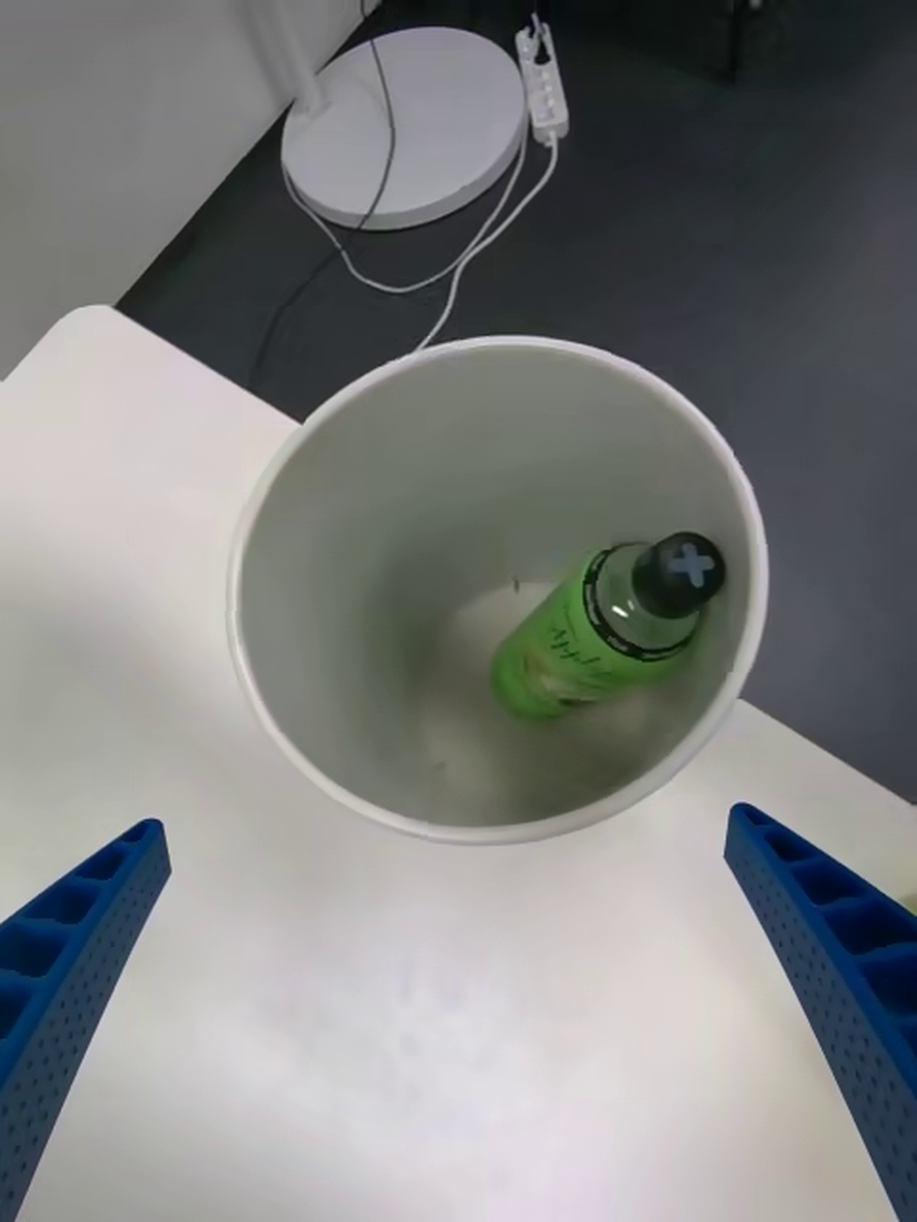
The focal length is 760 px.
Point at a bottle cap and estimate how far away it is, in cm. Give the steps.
Pixel: (679, 575)
Edges: (638, 601), (718, 549)
Span in pixels = sqrt((718 - 638)**2 + (601 - 549)**2) = 95 px
Actual span ~ 3.7 cm
Depth = focal length * actual span / span in pixels = 760 * 3.7 / 95 = 29.6 cm
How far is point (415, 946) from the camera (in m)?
0.46
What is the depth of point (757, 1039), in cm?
41.2
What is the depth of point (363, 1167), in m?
0.43
